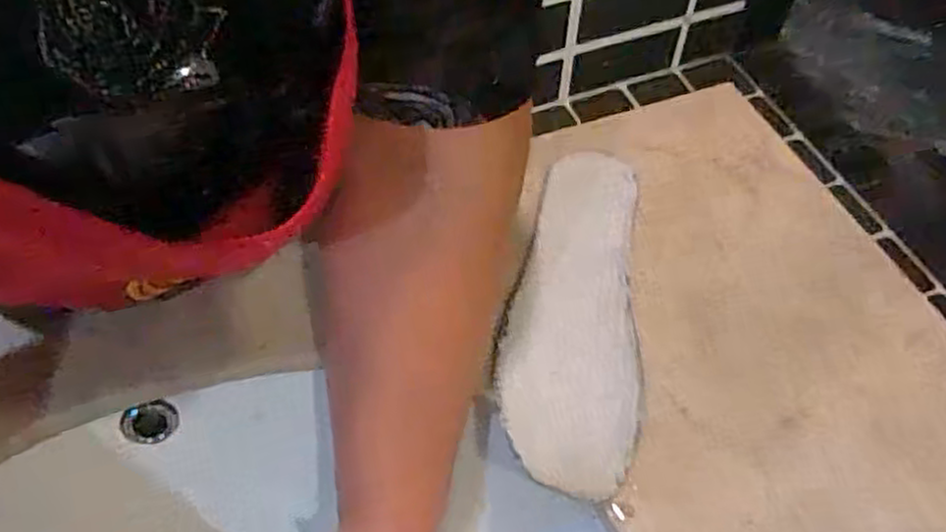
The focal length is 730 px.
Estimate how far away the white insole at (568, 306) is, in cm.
43.0
